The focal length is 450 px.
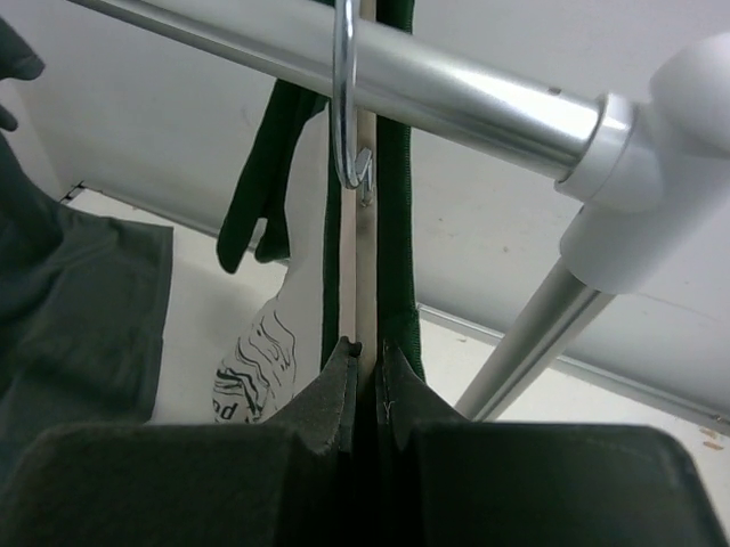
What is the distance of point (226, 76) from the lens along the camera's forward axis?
56.0 centimetres

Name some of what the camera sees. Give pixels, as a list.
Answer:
- hanger [365,228]

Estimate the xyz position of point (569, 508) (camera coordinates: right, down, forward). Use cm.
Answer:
(1.4, 1.6, 3.0)

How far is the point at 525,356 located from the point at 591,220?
6.2 cm

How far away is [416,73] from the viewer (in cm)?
10.8

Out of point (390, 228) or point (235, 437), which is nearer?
point (235, 437)

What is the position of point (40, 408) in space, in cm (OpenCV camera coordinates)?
(-38.2, 15.3, 51.3)

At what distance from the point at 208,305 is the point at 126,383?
14.5cm

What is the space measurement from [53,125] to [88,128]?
74 mm

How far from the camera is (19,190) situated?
511mm

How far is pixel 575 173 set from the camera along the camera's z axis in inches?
4.23

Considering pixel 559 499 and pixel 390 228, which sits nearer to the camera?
pixel 559 499

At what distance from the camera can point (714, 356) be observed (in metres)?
0.640

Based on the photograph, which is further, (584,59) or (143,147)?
(143,147)

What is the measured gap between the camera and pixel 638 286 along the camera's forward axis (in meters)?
0.124

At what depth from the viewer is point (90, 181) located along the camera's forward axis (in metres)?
0.782

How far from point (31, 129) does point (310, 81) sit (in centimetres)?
83.0

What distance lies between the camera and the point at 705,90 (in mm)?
90
